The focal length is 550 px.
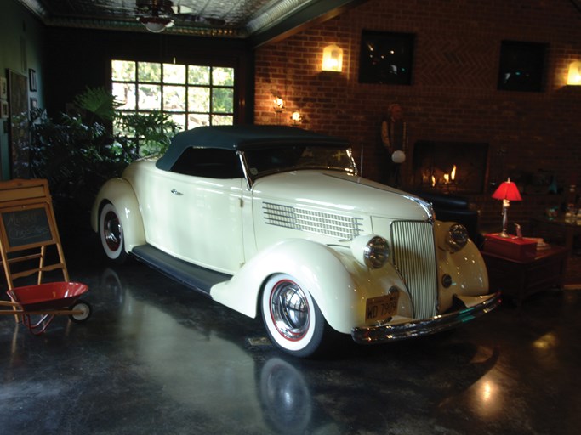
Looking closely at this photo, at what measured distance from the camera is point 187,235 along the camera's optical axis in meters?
4.84

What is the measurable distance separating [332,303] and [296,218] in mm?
945

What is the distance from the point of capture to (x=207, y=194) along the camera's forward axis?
4.59m

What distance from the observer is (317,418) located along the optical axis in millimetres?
2879

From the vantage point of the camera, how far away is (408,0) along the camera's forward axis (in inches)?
345

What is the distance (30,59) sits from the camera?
6.73 meters

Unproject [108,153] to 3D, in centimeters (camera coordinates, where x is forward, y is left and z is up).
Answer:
(706, 233, 82)

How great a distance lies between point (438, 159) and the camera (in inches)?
364

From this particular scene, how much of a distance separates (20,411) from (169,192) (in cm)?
252

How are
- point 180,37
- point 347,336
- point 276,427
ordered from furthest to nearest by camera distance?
point 180,37, point 347,336, point 276,427

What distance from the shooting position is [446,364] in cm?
361

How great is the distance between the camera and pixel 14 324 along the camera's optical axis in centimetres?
403

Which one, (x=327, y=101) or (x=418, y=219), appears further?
(x=327, y=101)

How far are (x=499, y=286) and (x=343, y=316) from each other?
2280 millimetres

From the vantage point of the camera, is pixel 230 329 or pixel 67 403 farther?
pixel 230 329

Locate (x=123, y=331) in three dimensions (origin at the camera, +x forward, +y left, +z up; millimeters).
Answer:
(3973, 1200, -824)

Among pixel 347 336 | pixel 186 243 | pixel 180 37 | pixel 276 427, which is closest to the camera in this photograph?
pixel 276 427

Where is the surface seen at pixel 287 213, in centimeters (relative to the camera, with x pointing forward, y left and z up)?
(407, 2, 3)

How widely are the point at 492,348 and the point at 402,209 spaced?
1.20 metres

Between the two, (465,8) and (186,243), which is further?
(465,8)

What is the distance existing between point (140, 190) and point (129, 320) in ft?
5.43

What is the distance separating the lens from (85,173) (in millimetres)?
6723

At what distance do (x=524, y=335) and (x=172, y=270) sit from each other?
2855 millimetres
